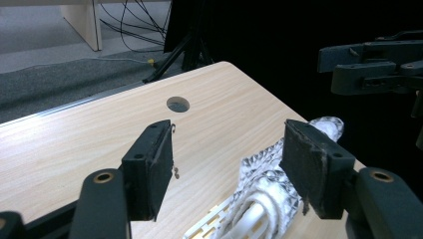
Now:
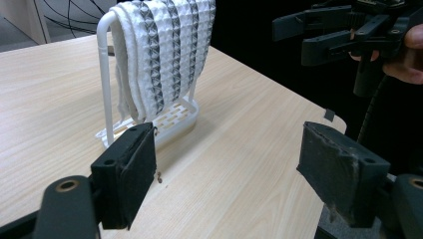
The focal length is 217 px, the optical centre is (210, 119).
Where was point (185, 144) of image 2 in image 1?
out of view
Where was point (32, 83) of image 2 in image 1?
[103, 152]
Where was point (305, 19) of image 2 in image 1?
moved
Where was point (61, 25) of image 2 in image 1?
[112, 28]
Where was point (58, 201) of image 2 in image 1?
on the gripper
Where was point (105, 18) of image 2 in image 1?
[250, 219]
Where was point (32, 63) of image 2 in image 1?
[102, 122]
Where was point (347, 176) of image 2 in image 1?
on the gripper
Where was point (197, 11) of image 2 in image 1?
hidden
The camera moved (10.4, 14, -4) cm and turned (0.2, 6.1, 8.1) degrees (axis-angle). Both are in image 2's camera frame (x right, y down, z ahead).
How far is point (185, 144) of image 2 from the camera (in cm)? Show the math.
Same point in image 1: out of view, so can't triangulate
Depth ≈ 34.1 cm
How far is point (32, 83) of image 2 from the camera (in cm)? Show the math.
Same point in image 1: (103, 152)
Lens distortion: small
Corrected for the turn = (103, 152) rotated by (-0.2, -6.1, -8.1) degrees = (79, 172)
Disparity in y = 172 − 83 = 89 px
Pixels from centre = 172 − 119 = 53 px
Depth = (focal length × move down − pixels from centre × move ahead) ÷ disparity = (217 × 14 − 53 × (-4)) ÷ 89 = (3038 − (-212)) ÷ 89 = 3250 ÷ 89 = 36.5 cm
